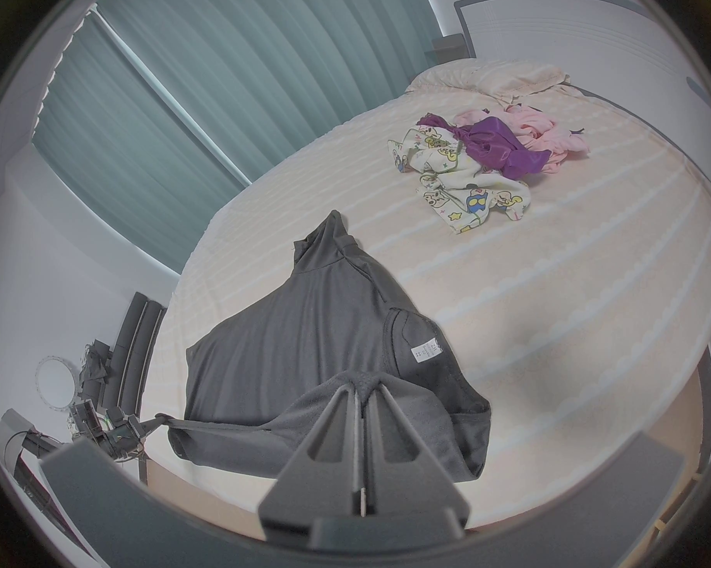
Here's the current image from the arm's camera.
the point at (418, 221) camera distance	13 inches.
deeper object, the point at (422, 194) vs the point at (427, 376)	The point at (422, 194).
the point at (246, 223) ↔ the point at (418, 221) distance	28 inches.
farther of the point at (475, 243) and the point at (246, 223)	The point at (246, 223).
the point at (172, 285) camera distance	73 inches.
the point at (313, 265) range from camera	15 inches.
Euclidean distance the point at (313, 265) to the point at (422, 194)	10 inches.
